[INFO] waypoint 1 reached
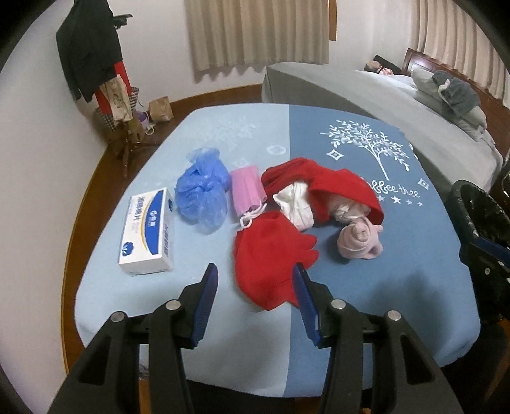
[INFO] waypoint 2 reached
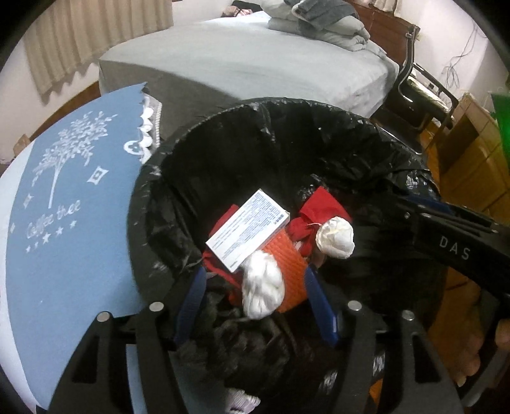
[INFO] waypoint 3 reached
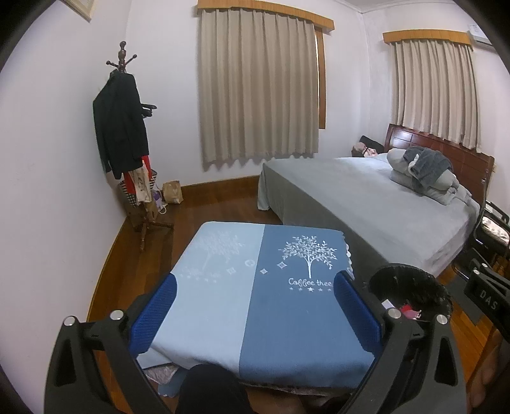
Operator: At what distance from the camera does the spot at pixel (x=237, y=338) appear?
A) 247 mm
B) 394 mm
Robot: B) 394 mm
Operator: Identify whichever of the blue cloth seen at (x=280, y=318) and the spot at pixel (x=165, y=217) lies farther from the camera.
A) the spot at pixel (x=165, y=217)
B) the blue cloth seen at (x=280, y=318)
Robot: A) the spot at pixel (x=165, y=217)
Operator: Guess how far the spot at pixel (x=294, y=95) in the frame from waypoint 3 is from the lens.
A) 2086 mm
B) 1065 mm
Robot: A) 2086 mm
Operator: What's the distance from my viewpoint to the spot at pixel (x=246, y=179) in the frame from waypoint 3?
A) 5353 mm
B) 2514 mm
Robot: B) 2514 mm
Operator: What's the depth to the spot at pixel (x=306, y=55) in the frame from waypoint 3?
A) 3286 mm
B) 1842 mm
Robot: B) 1842 mm
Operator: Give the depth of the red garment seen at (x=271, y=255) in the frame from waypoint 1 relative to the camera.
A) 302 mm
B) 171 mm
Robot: B) 171 mm
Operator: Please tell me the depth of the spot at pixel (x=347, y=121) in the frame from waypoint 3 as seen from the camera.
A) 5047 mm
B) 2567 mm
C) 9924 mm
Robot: B) 2567 mm
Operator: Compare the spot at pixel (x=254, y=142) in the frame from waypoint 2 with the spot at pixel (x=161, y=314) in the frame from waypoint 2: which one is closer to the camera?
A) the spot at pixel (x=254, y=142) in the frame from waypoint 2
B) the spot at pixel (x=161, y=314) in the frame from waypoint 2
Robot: B) the spot at pixel (x=161, y=314) in the frame from waypoint 2
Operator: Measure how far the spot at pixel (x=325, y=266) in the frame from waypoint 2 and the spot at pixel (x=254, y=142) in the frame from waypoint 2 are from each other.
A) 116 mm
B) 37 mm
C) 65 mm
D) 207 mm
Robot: D) 207 mm
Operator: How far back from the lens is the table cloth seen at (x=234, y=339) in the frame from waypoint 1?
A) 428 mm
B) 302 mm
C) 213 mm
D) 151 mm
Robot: D) 151 mm
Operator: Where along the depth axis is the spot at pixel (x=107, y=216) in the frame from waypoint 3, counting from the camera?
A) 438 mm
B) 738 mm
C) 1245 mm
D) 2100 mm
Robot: C) 1245 mm
